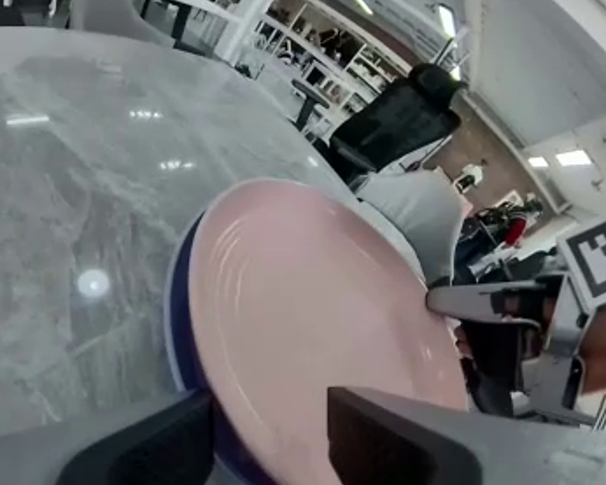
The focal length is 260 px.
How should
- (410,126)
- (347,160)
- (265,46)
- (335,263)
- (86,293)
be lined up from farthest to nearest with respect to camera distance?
(265,46), (410,126), (347,160), (335,263), (86,293)

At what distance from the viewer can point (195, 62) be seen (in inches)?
15.51

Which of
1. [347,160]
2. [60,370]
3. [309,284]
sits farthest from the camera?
[347,160]

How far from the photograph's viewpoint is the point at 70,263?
117mm

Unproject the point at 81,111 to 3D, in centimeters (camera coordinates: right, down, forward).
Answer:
(-19.8, -12.5, 18.1)

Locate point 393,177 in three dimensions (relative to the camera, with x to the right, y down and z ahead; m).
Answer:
(0.356, -0.256, 1.019)

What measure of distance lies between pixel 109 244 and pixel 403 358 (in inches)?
8.59

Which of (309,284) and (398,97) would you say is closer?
(309,284)

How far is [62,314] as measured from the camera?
10.1 centimetres

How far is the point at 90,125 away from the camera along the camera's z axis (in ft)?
0.59

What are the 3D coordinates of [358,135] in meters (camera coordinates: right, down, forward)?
(0.291, -0.554, 1.332)

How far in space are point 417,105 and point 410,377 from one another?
133.6cm

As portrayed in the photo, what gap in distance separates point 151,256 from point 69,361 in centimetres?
8.1

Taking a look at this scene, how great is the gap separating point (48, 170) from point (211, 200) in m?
0.13

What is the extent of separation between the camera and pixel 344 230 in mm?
214

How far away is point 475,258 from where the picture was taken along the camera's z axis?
1.93 meters

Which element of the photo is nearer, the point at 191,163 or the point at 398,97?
the point at 191,163

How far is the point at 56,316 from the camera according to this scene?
98 mm

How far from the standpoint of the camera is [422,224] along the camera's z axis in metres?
1.06

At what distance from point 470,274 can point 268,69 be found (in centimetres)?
317.4

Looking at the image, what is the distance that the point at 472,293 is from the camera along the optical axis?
22.7 cm

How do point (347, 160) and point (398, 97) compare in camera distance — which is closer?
point (347, 160)

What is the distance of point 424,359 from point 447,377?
0.02m
